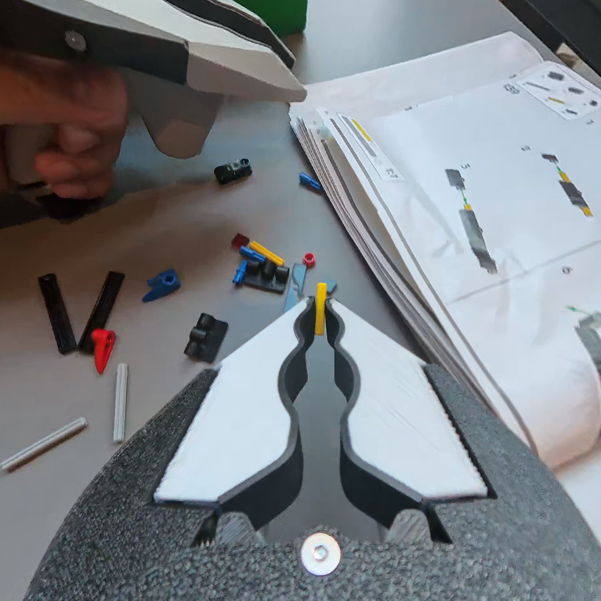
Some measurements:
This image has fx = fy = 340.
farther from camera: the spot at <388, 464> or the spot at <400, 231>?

spot at <400, 231>

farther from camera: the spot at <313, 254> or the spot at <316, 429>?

spot at <313, 254>

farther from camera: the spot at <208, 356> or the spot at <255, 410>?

spot at <208, 356>

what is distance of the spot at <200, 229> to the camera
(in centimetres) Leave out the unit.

21.7

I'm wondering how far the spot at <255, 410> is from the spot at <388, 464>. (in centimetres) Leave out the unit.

3.3

